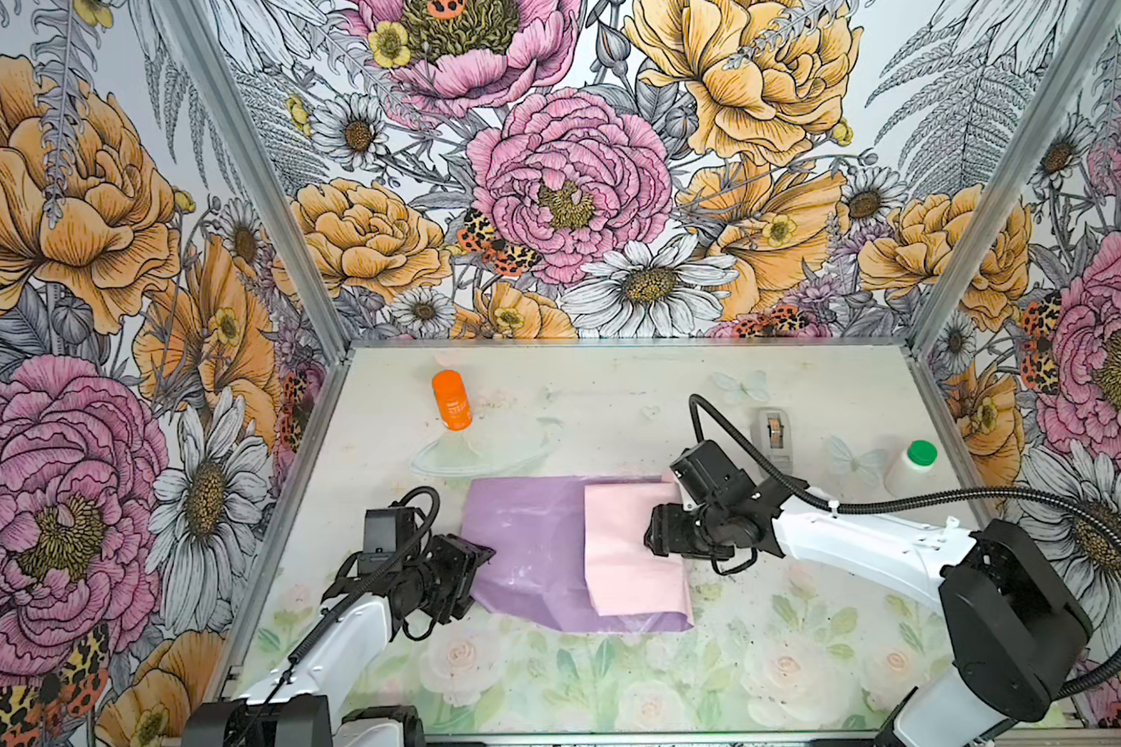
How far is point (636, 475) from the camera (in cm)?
104.6
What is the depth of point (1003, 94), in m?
0.921
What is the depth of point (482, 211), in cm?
106.3
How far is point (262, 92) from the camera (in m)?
0.906
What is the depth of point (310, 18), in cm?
83.8
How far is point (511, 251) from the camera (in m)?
1.122
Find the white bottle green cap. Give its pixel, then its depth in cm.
(921, 454), 94.3 cm
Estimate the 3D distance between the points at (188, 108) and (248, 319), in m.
0.306
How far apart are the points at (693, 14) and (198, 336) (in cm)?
82.0
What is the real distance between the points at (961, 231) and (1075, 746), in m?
0.814
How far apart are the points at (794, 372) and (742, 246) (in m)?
0.276
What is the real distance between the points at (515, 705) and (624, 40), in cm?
92.5
